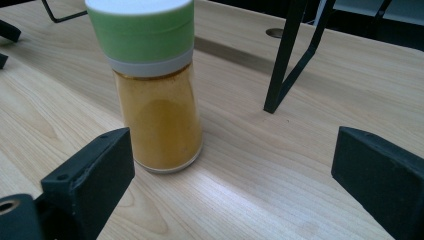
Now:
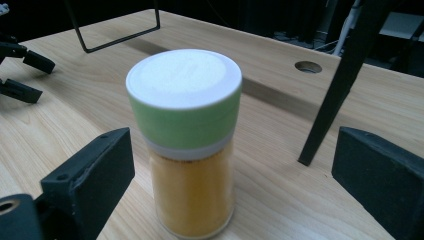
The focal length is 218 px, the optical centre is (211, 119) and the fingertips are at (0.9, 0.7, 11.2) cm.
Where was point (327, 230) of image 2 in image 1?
[286, 161]
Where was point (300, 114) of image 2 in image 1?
[268, 72]
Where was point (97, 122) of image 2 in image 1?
[70, 84]
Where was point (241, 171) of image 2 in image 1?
[211, 119]
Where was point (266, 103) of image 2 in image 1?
[236, 64]
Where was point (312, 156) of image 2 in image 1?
[276, 105]
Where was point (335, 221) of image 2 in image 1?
[294, 154]
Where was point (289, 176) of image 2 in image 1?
[255, 122]
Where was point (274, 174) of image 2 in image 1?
[241, 121]
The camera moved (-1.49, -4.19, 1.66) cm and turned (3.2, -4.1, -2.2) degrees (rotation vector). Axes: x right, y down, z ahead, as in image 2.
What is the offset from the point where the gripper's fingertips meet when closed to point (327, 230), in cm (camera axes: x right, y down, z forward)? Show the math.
Same point in image 1: (286, 161)
Lens distortion: small
Without the rotation = (286, 161) rotated by (-3.2, 4.1, 2.2) degrees = (303, 178)
Disparity in y = 178 - 230 = -52 px
Pixels from centre = 178 - 119 = 59 px
Depth = (focal length * move down - pixels from centre * move ahead) / disparity = (218 * (-4.19) - 59 * 1.66) / (-52) = (-913.42 - 97.94) / (-52) = -1011.36 / (-52) = 19.4 cm
Right of the camera = (x - centre x) * depth / focal length = (327 - 211) * 19.4 / 218 = 10.3 cm
Down from the camera = (y - centre y) * depth / focal length = (230 - 119) * 19.4 / 218 = 9.9 cm
From the fingertips = (right, down, depth) - fingertips = (10.3, 9.9, 19.4) - (0.9, 0.7, 11.2) = (9.4, 9.2, 8.2) cm
Would the fingertips close on that exact spot? no
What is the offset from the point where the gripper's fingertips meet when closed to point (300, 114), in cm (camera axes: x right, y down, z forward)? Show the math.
Same point in image 1: (268, 72)
Lens distortion: small
Without the rotation = (268, 72) rotated by (-3.2, 4.1, 2.2) degrees = (286, 86)
Disparity in y = 86 - 114 = -28 px
Pixels from centre = 86 - 119 = -33 px
Depth = (focal length * move down - pixels from centre * move ahead) / disparity = (218 * (-4.19) - (-33) * 1.66) / (-28) = (-913.42 - (-54.78)) / (-28) = -858.64 / (-28) = 30.7 cm
Right of the camera = (x - centre x) * depth / focal length = (300 - 211) * 30.7 / 218 = 12.5 cm
Down from the camera = (y - centre y) * depth / focal length = (114 - 119) * 30.7 / 218 = -0.7 cm
From the fingertips = (right, down, depth) - fingertips = (12.5, -0.7, 30.7) - (0.9, 0.7, 11.2) = (11.6, -1.4, 19.5) cm
Would the fingertips close on that exact spot? no
